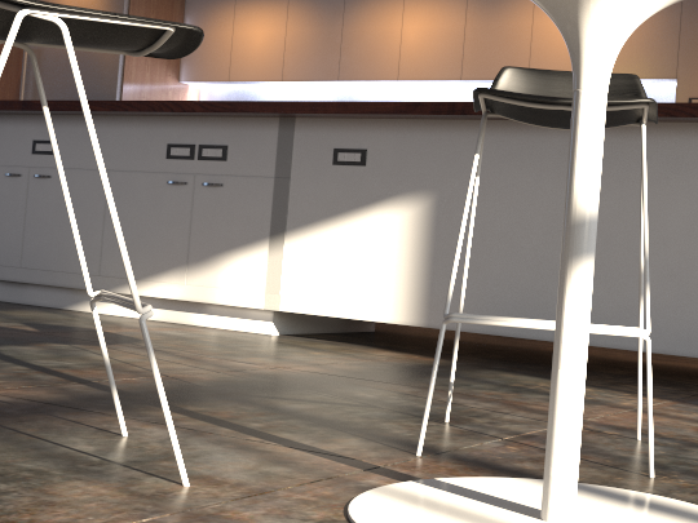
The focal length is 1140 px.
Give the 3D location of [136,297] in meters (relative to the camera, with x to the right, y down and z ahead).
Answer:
(-0.32, 0.05, 1.79)

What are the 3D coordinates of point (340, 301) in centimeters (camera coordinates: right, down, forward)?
(-3, 16, 462)

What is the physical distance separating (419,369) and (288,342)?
2.82 feet

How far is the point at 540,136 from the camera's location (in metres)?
4.14

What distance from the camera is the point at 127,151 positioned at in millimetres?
5303

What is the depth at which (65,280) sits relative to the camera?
18.0ft

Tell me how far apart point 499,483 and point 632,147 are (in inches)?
89.3

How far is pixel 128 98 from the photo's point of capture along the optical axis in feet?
27.4

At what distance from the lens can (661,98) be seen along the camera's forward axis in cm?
685

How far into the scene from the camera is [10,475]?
1.82 m

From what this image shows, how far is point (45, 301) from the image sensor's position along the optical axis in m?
5.64

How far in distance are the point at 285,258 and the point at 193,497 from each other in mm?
3069

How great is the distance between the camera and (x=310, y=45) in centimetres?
807

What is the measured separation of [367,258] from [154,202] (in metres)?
1.16

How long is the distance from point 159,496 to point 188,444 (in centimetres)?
44

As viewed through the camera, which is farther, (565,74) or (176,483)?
(565,74)

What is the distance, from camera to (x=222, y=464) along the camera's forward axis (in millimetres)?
2004

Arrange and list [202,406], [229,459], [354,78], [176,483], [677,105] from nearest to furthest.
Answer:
1. [176,483]
2. [229,459]
3. [202,406]
4. [677,105]
5. [354,78]

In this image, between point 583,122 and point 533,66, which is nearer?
point 583,122

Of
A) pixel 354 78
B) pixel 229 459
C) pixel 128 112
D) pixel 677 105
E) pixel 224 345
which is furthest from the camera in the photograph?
pixel 354 78

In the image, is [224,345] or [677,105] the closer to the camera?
[677,105]

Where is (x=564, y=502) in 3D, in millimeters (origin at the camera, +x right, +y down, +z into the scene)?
(315, 354, 1663)

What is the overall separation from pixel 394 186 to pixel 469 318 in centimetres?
228
